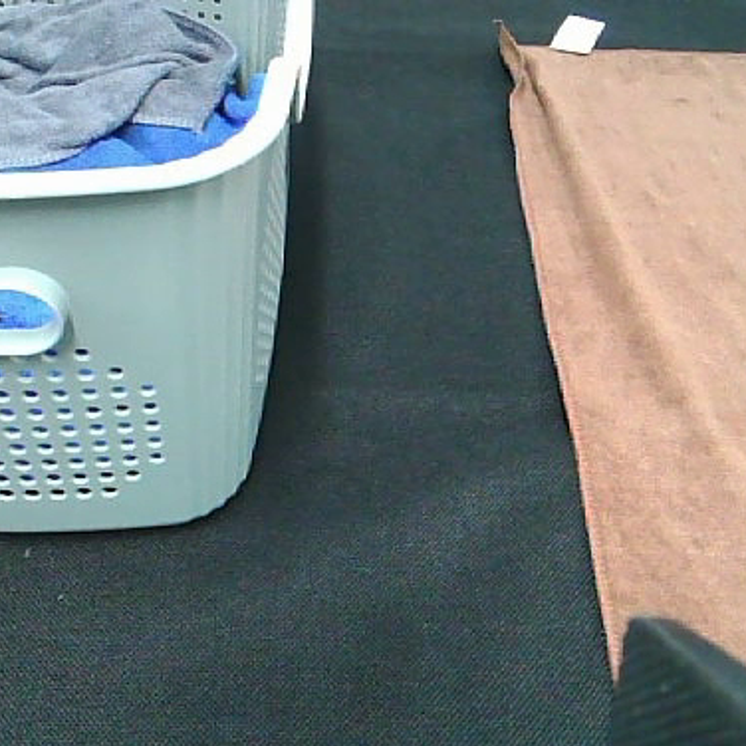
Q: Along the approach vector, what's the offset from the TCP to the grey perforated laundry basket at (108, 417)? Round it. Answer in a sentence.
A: The fingertips would draw even with the grey perforated laundry basket at (108, 417) after a forward move of 9 inches.
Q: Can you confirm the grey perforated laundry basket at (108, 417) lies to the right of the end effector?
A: No
